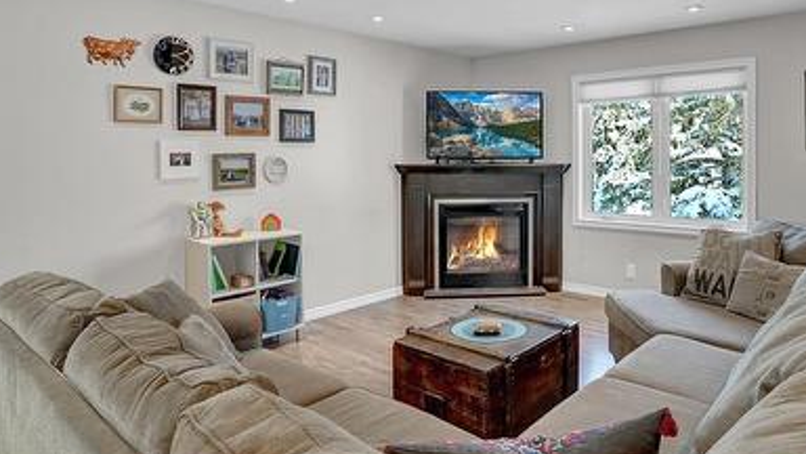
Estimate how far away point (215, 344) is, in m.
1.575
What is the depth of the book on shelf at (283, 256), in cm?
395.3
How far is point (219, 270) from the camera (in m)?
3.504
